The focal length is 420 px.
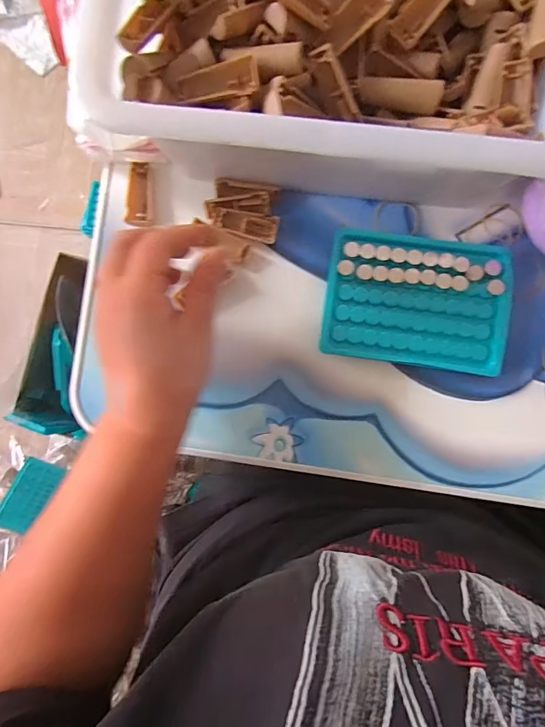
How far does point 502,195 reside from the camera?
318 mm

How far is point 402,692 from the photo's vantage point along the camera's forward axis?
0.568 feet

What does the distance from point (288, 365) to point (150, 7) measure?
0.245 m

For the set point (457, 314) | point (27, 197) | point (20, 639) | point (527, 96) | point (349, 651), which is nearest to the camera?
point (349, 651)

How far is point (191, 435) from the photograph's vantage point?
323mm

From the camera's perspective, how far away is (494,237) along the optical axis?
0.322 m

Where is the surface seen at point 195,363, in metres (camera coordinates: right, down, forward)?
(-0.048, 0.000, 0.261)

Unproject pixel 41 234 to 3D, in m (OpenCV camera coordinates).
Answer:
(-0.489, -0.274, 0.886)

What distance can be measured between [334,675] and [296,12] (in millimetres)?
336

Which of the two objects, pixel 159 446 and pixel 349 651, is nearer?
pixel 349 651

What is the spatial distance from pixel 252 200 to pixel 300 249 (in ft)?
0.172

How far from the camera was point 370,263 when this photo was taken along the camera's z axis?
310mm

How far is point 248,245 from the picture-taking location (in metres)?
0.324

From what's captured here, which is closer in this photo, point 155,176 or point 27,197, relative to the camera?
point 155,176

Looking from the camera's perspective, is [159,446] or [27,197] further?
[27,197]

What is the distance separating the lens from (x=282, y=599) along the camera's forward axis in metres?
0.214

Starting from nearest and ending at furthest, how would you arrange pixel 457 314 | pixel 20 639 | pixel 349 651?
1. pixel 349 651
2. pixel 20 639
3. pixel 457 314

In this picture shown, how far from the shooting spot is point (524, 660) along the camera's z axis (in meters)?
0.186

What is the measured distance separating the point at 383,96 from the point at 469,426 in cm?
23.3

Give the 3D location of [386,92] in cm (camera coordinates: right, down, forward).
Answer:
(7.1, -16.9, 26.1)

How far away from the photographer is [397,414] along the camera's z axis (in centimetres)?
31.6

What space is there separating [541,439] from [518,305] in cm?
10.3

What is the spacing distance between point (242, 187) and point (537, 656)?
0.327m
